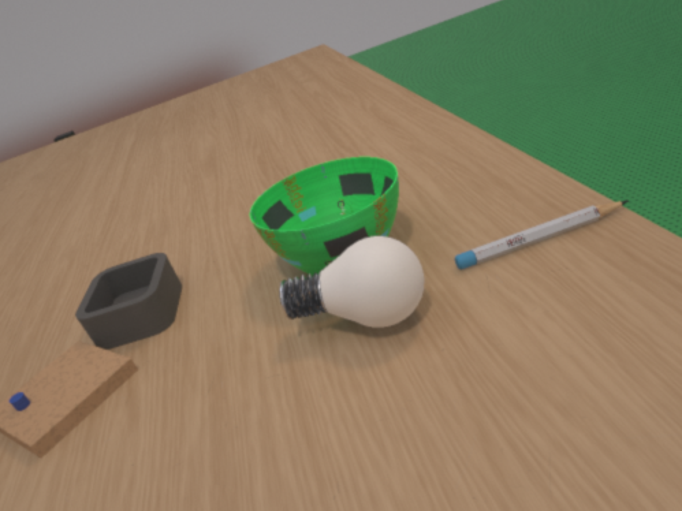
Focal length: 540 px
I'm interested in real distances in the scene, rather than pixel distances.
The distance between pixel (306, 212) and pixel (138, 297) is 15.2 cm.
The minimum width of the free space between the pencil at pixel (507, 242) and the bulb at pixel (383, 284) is 3.5 cm.
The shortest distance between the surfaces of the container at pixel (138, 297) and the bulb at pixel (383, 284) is 10.8 cm.
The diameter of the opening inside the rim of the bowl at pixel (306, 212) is 10.6 cm.
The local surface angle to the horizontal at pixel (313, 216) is 60 deg.
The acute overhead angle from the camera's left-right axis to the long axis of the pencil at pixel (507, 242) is 13 deg.
